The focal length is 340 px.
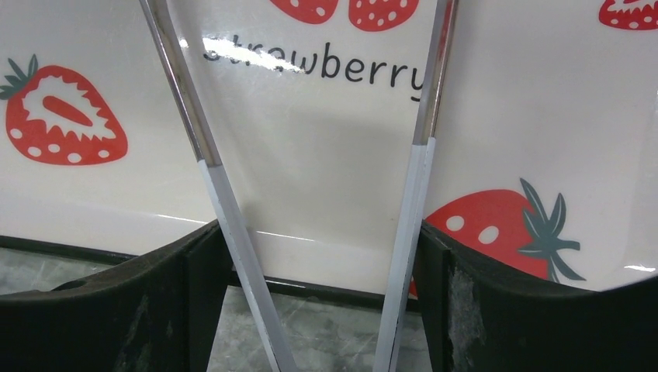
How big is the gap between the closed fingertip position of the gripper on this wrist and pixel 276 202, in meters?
0.026

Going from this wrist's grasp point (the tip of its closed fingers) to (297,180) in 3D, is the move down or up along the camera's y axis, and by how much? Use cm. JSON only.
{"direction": "up", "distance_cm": 2.1}

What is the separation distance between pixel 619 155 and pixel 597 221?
0.109 ft

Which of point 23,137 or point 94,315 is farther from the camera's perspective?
point 23,137

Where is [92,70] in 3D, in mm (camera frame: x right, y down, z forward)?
(-116, -54, 159)

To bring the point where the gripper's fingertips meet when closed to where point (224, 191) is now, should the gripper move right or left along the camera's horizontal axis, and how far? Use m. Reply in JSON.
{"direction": "left", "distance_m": 0.045}

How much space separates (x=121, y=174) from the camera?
0.158 metres

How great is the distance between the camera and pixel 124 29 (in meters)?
0.160

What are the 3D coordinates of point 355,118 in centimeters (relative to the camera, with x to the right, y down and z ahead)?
(1.0, -3.1, 16.0)

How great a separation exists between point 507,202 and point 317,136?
0.095 meters

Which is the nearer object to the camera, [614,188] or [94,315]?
[94,315]

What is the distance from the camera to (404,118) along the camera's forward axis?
6.28 inches

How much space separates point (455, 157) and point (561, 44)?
0.075m

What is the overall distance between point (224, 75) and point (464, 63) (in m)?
0.114

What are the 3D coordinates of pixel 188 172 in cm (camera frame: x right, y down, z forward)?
(-6.9, -0.6, 15.9)

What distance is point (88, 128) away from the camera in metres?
0.159

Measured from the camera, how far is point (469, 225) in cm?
15.8

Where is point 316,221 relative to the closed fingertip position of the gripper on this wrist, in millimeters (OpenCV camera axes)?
(-3, -1, 10)

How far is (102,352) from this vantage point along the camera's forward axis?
0.066 meters

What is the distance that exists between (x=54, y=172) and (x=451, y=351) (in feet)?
0.610

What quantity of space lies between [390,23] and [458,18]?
0.033m

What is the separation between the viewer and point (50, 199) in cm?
15.8

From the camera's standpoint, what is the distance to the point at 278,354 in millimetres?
153

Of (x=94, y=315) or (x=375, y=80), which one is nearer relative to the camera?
(x=94, y=315)

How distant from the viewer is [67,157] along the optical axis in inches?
6.23
